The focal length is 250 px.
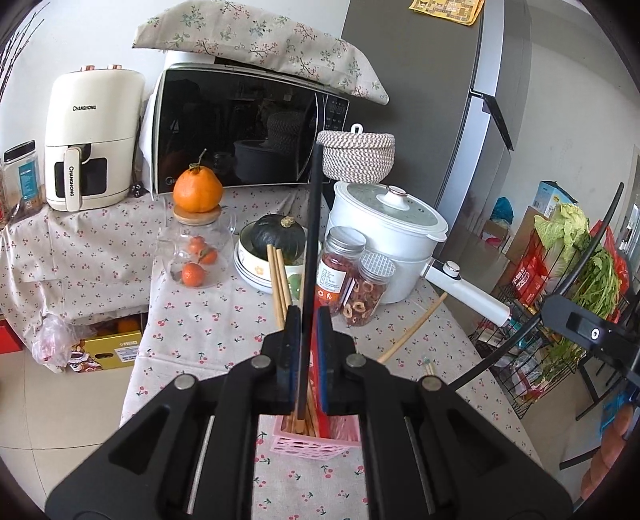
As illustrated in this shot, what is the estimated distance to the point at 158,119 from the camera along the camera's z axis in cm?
31.9

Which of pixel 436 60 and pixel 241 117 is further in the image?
pixel 436 60

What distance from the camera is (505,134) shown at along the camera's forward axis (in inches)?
24.04

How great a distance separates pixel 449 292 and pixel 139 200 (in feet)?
2.16

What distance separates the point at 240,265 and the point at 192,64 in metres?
0.37

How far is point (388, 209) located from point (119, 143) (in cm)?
53.8

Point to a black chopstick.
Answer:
(312,240)

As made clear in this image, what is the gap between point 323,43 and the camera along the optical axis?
1.271 feet

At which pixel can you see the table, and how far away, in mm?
(192, 328), 320 mm

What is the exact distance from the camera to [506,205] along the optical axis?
1.85 metres

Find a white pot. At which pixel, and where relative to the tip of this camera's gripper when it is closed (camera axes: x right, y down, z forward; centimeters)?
(384, 240), offset (11.9, -5.2, 24.4)

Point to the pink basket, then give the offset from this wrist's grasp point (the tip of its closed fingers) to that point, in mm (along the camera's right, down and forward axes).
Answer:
[308, 442], offset (0, 119, 24)

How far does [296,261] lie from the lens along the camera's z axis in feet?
1.35

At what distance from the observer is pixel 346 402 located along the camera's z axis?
0.06 metres

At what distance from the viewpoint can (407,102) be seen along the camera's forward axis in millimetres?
585

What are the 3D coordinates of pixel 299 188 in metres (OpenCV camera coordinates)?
(-0.028, -0.175, 0.669)

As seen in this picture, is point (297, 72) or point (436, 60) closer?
point (297, 72)

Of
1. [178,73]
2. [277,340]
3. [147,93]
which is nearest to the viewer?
[277,340]

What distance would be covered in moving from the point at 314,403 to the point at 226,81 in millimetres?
505

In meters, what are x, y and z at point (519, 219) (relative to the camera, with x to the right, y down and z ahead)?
(2.181, -0.334, 1.835)

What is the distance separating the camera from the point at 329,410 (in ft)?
0.21
